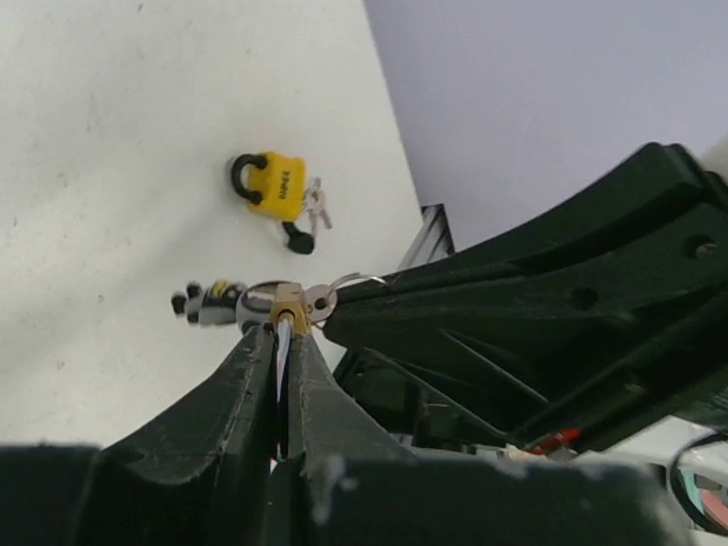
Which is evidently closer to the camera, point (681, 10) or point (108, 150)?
point (108, 150)

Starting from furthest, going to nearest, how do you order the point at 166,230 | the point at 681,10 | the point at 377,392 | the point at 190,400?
the point at 681,10 → the point at 377,392 → the point at 166,230 → the point at 190,400

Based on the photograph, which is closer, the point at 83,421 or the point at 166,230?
the point at 83,421

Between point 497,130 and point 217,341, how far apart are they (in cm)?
44.9

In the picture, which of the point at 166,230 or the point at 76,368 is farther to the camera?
the point at 166,230

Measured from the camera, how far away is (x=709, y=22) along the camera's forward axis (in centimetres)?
58.3

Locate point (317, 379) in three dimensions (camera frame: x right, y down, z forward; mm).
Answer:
(-9, 19, 107)

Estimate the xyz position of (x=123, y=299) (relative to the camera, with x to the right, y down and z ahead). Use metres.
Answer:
(-0.142, 0.016, 0.340)

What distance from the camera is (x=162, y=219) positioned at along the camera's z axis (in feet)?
1.206

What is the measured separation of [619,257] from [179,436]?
146 millimetres

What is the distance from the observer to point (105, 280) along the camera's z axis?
0.328 m

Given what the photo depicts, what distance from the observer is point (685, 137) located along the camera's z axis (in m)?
0.647

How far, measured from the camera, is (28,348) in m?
0.286

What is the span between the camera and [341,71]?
57.7cm

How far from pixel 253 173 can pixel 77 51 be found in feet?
0.505

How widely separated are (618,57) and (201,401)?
2.117ft

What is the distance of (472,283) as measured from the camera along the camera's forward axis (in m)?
0.199

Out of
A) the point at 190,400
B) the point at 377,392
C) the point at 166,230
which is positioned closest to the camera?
the point at 190,400

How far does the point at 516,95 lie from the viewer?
681 mm

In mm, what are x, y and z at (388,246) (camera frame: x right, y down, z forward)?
(24, -29, 662)

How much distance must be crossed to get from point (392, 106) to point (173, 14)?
0.389 m

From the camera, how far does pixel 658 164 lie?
0.631 ft

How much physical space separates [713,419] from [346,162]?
42.2cm
